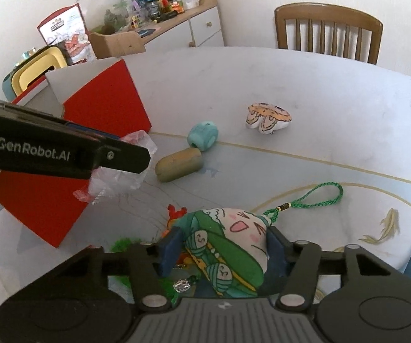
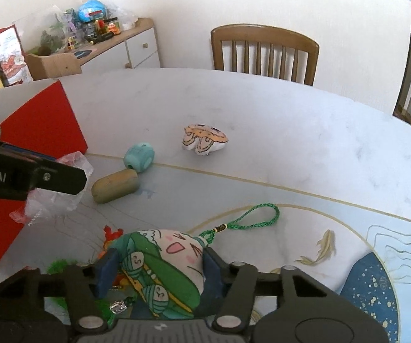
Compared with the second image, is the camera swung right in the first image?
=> No
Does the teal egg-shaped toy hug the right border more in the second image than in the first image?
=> No
